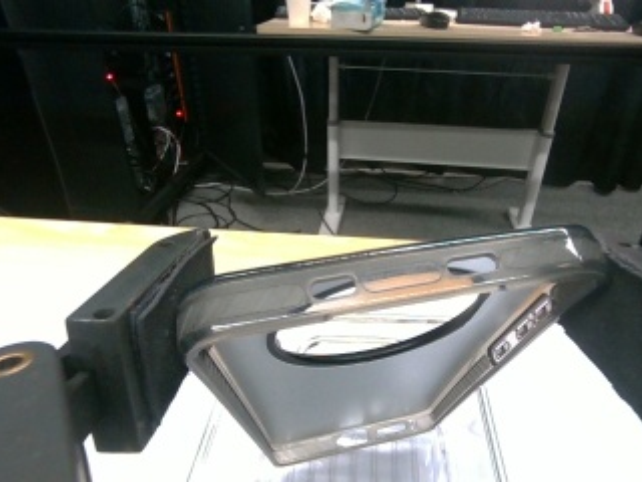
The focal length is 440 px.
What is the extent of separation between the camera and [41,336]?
0.302 metres

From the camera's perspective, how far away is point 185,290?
0.270 feet

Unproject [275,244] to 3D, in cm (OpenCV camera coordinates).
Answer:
(-4.1, 0.3, 41.4)

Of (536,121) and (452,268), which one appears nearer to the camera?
(452,268)

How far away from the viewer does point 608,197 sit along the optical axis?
1.916 meters

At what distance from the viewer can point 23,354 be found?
0.066 m

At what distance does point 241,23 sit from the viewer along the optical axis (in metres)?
1.456

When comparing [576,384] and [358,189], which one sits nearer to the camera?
[576,384]

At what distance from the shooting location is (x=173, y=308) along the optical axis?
0.081m

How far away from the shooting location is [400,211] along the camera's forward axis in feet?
6.029

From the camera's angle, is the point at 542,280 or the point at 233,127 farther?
the point at 233,127

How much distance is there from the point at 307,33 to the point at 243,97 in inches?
25.41

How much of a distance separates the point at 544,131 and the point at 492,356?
1584 millimetres

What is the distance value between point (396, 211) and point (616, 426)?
1.634m

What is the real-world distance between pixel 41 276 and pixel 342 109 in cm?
142.2

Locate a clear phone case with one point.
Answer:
(370, 340)

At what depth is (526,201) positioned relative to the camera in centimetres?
160.2

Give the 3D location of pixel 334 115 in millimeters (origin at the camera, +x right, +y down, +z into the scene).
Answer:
(49, -450, 1566)
